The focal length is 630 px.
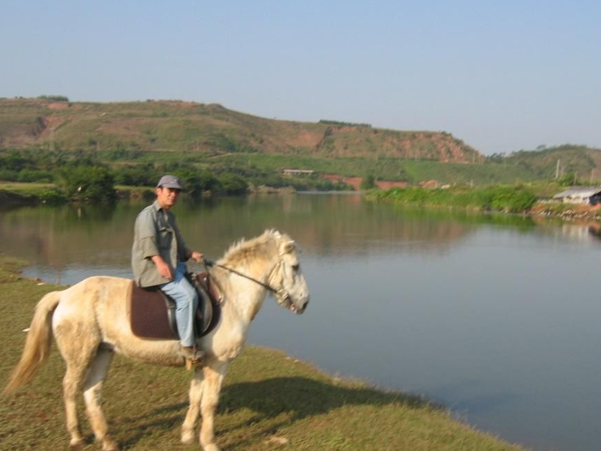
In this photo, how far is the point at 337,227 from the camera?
41654 millimetres

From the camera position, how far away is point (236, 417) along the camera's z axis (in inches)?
247

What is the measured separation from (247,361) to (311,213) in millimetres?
46266

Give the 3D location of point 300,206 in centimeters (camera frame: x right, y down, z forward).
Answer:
(0, -202, 6635)

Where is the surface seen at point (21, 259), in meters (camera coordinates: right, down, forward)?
(-9.89, 1.19, 22.29)

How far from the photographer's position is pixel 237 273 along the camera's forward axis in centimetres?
569

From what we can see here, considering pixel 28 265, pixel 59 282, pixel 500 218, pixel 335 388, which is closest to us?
pixel 335 388

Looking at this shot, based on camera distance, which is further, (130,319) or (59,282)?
(59,282)

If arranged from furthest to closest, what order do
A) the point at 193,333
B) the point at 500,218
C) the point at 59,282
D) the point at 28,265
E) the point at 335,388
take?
the point at 500,218, the point at 28,265, the point at 59,282, the point at 335,388, the point at 193,333

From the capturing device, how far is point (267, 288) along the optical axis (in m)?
5.78

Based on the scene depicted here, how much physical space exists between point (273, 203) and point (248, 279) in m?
65.2

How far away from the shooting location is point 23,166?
248ft

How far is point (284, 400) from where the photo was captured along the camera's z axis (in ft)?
22.8

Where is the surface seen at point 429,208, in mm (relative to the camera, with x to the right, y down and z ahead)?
(14875, -1959, 72358)

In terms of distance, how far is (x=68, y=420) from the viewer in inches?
207

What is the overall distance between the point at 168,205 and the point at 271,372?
3.62 metres

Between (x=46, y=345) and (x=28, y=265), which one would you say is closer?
(x=46, y=345)

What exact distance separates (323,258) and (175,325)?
21344 millimetres

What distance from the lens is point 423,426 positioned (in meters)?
6.54

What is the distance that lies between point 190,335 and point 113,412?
5.38 feet

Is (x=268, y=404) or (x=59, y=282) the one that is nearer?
(x=268, y=404)

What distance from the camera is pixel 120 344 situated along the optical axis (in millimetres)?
5331

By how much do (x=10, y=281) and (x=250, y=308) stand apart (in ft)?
35.5
